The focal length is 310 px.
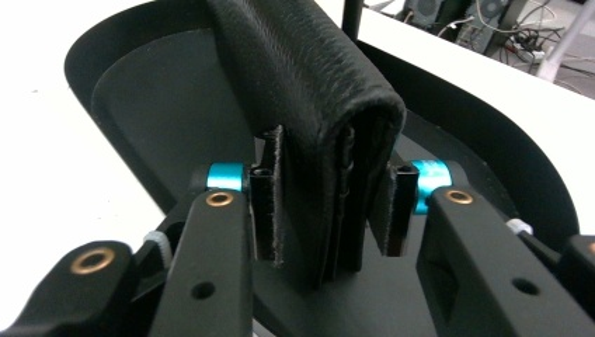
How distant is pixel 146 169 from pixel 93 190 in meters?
0.027

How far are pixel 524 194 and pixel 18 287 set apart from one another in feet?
0.732

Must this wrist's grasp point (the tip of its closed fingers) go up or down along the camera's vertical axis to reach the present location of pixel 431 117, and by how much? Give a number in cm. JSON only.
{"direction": "up", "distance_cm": 3.7}

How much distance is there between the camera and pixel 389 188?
8.1 cm

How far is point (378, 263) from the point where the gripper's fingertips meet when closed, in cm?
4.7

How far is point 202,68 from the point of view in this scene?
8.96 inches

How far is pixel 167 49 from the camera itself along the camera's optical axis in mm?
242

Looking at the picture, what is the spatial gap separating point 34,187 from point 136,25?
142 millimetres

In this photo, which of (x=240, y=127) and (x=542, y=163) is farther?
(x=240, y=127)

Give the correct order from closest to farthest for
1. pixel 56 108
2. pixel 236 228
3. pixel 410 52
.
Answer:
pixel 236 228
pixel 56 108
pixel 410 52

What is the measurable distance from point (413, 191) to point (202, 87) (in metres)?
0.175

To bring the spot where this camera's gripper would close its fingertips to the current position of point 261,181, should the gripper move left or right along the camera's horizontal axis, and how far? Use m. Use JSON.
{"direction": "left", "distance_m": 0.018}

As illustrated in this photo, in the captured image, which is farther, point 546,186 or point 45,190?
point 45,190

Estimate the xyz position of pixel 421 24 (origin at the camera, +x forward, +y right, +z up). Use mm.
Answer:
(1298, 532, 614)

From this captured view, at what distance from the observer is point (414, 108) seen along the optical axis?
0.623ft

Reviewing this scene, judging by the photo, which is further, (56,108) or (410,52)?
(410,52)

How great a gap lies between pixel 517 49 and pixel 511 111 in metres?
1.680

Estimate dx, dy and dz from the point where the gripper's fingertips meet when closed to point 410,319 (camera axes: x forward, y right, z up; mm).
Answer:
(3, 34, -51)

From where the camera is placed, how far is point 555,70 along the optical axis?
4.322 ft

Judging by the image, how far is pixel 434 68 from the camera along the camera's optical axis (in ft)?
0.859

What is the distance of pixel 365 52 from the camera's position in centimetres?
19.5

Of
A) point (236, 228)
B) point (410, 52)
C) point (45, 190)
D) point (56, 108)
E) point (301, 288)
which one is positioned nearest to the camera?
point (236, 228)

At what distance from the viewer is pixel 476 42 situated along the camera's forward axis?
1.327m

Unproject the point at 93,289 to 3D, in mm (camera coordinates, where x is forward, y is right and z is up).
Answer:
(48, -33, -19)

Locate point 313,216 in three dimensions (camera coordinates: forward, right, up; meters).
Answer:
(0.091, 0.005, -0.015)

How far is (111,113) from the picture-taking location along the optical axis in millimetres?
196

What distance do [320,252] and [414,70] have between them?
0.133 meters
